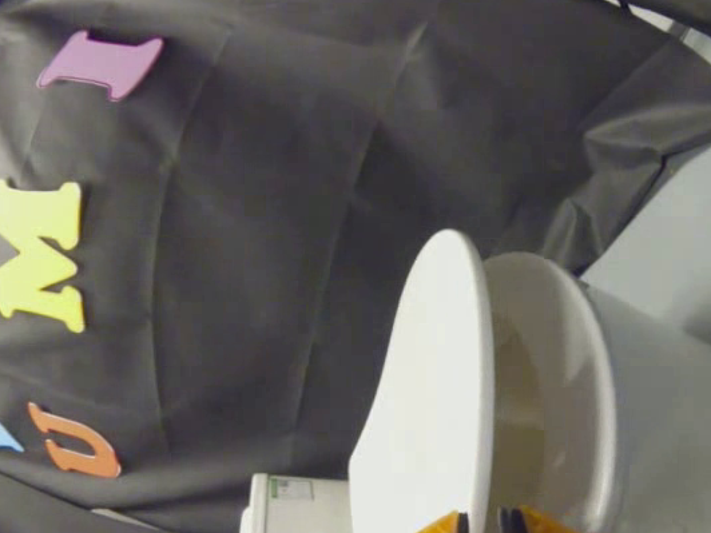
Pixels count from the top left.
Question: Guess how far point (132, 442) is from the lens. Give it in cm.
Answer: roughly 113.0 centimeters

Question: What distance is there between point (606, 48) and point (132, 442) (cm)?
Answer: roughly 167.3 centimeters

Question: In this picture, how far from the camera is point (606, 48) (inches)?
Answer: roughly 24.5 inches

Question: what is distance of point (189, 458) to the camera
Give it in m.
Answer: roughly 1.165 meters

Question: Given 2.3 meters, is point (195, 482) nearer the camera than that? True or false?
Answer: true

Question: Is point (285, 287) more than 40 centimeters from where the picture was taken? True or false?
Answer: true

